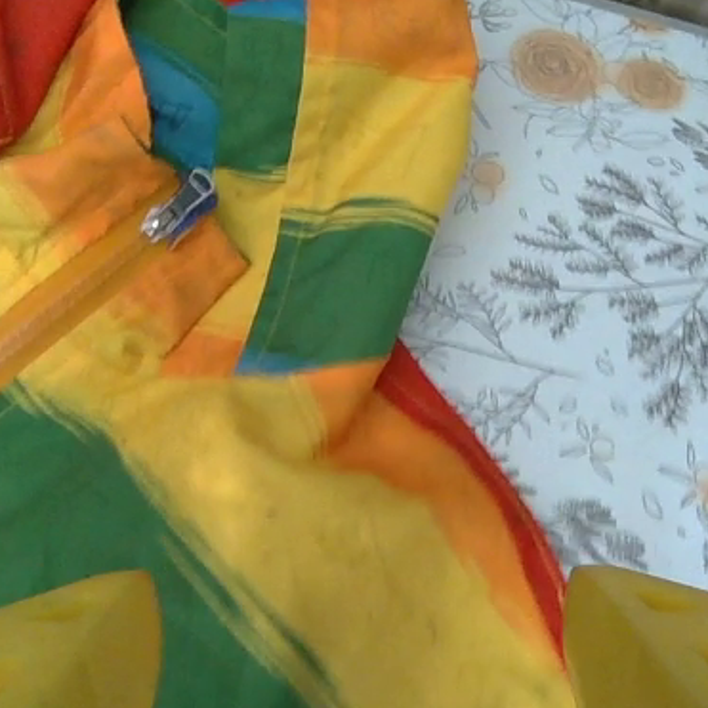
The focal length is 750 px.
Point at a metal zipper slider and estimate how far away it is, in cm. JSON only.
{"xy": [168, 222], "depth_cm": 24.1}
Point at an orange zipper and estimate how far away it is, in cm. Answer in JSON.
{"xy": [105, 266], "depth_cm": 23.9}
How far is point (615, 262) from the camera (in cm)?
28.1
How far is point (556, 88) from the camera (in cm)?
31.3
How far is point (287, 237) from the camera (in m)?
0.257
